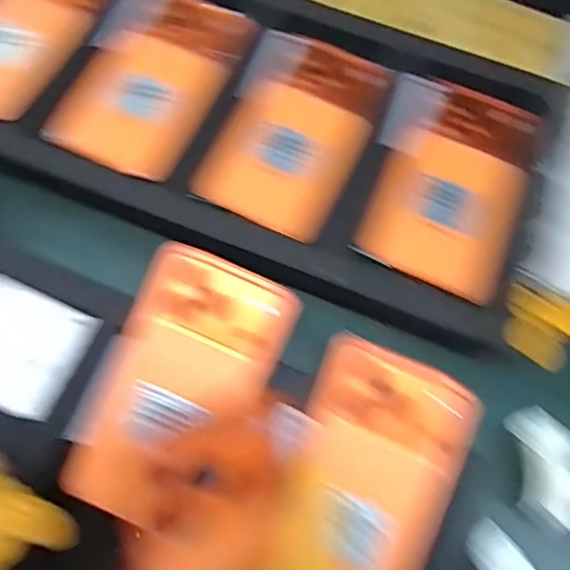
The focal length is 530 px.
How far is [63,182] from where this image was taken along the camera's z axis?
0.348 m

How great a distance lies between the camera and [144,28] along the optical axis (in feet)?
1.376

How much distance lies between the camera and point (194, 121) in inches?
15.30

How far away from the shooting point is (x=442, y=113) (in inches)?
16.00

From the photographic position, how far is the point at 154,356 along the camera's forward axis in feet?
1.066

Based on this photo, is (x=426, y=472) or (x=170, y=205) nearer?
(x=426, y=472)

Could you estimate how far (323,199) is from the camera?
373mm

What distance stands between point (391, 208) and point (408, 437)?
152mm

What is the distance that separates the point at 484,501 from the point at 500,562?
0.035 metres

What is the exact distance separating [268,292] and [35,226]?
18.1 cm

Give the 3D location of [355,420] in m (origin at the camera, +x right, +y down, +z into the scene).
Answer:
(0.041, 0.081, 0.325)

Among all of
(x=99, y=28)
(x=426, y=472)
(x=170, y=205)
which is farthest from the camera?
(x=99, y=28)

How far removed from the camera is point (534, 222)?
0.398m

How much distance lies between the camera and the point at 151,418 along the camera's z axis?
1.063ft

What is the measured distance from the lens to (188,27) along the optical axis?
1.355 feet

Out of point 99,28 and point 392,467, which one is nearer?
point 392,467

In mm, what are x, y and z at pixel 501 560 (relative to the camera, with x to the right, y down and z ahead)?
(130, 166, 340)

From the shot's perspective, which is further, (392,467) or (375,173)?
(375,173)

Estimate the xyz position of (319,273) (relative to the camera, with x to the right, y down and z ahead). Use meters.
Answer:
(0.022, -0.008, 0.345)

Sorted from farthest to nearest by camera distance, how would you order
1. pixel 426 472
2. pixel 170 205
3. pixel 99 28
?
pixel 99 28 > pixel 170 205 > pixel 426 472

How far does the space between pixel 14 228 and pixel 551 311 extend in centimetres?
38.4

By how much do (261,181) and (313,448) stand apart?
180 mm

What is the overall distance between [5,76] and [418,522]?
1.388ft
